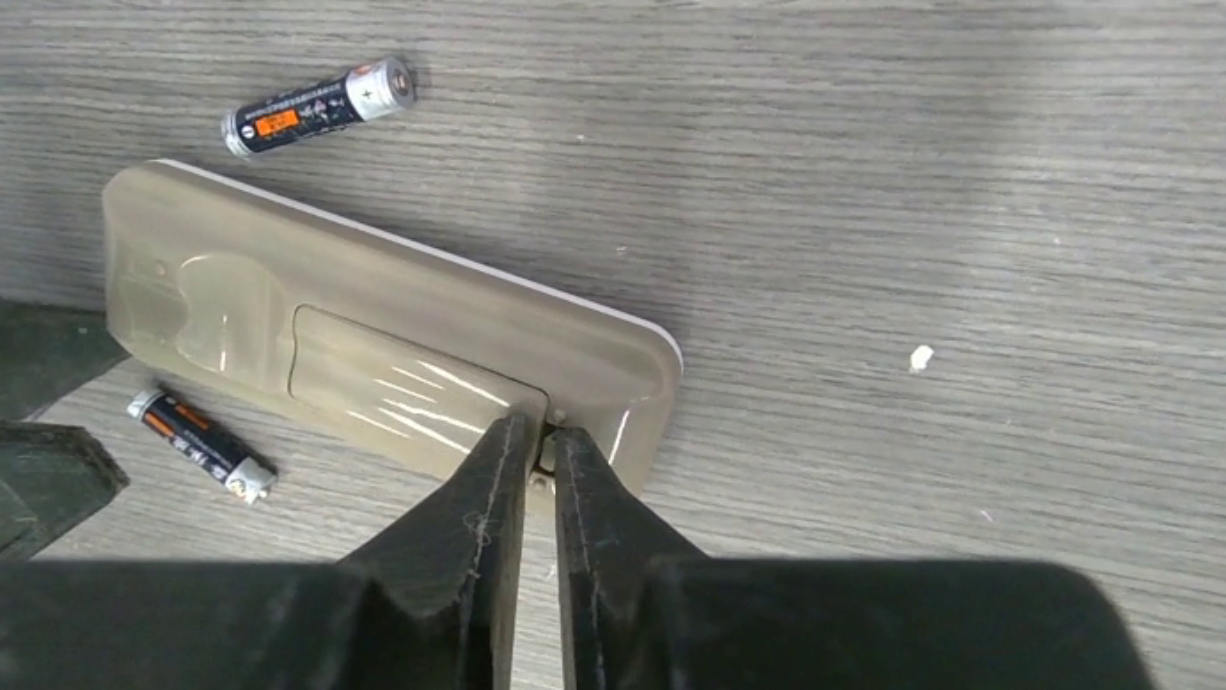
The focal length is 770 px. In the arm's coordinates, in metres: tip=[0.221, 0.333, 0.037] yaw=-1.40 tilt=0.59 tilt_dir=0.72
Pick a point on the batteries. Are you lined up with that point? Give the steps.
Batteries: pixel (322, 105)
Where the gripper would land: (538, 440)
Offset right in the image ≈ -0.049 m
Offset up in the image ≈ 0.060 m
Image right, in the arm's axes = (cos(yaw), sin(yaw)) = (cos(-1.40), sin(-1.40)) = (0.170, -0.985)
Image up, in the arm's axes = (-sin(yaw), cos(yaw)) = (0.985, 0.170)
Move = offset right × image right + offset up × image up = -0.049 × (0.170, -0.985) + 0.060 × (0.985, 0.170) = (0.051, 0.058) m
Target = tip + move = (0.221, 0.333) + (0.051, 0.058) = (0.272, 0.391) m
Distance to move = √(0.051² + 0.058²) = 0.077 m
Lined up (within 0.02 m)? 0.077 ≥ 0.02, so no
